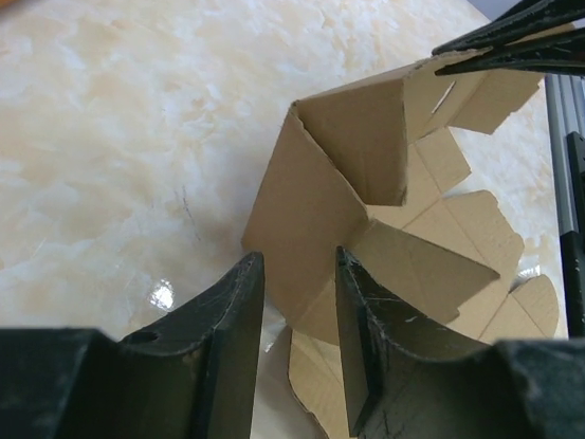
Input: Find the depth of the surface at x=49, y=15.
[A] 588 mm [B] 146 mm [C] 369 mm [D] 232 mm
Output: D
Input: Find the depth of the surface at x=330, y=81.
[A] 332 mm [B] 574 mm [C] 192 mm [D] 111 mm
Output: A
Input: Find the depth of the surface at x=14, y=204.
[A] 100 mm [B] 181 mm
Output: B
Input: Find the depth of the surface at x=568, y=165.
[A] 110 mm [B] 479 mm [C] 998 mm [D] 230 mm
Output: B
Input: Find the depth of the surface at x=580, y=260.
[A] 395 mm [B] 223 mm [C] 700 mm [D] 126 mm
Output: A
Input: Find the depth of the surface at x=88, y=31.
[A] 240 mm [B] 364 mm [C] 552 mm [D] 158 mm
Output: A
